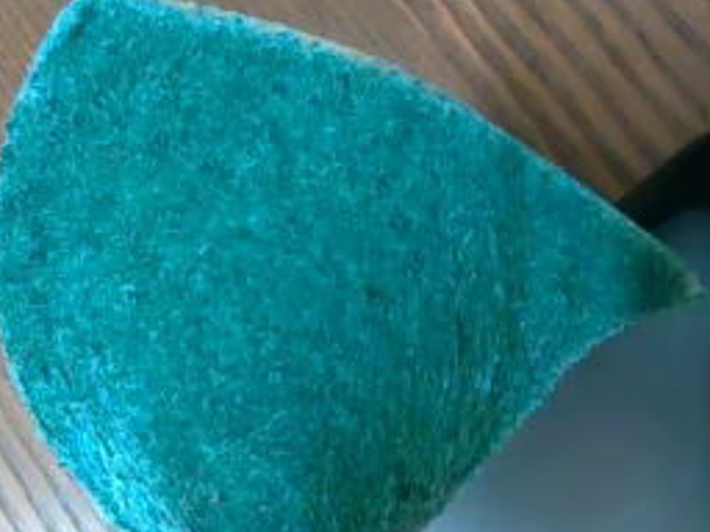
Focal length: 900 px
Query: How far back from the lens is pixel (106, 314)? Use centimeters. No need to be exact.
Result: I'd say 8 cm.
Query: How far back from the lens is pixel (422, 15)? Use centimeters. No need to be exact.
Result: I'd say 26 cm.
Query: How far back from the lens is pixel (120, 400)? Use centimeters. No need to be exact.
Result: I'd say 8 cm.
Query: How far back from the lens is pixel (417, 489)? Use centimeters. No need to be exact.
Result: I'd say 8 cm.
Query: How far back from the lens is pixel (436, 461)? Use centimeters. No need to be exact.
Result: I'd say 8 cm.
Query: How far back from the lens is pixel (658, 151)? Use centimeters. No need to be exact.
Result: I'd say 25 cm.
